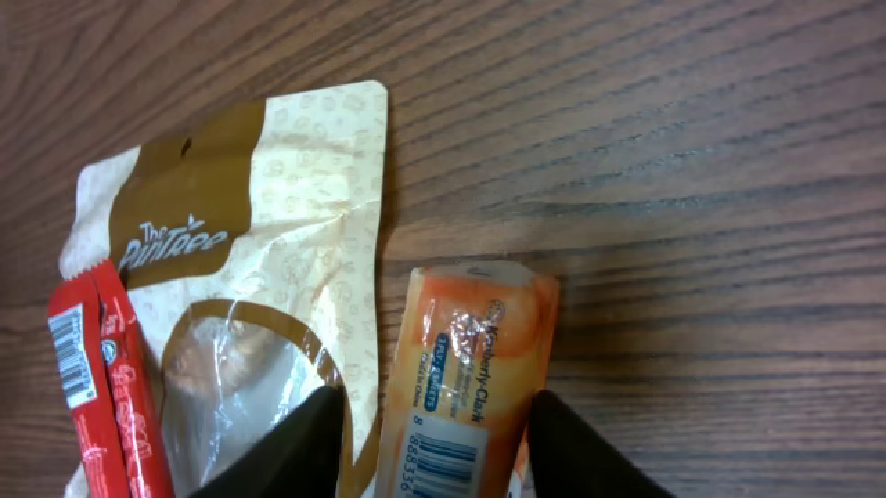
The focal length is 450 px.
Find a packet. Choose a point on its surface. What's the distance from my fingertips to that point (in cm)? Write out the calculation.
Where the fingertips would meet: at (438, 412), depth ≈ 9.5 cm
Packet: at (468, 372), depth ≈ 8.3 cm
Forward = object depth − fingertip depth = 8.3 − 9.5 = -1.2 cm
Right of the fingertips ≈ 0.6 cm
Down from the fingertips ≈ -1.2 cm
Total distance = √(forward² + right² + down²) = √((-1.2)² + 0.6² + (-1.2)²) = 1.8 cm
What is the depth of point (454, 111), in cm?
14.1
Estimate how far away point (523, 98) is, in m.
0.134
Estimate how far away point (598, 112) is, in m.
0.127
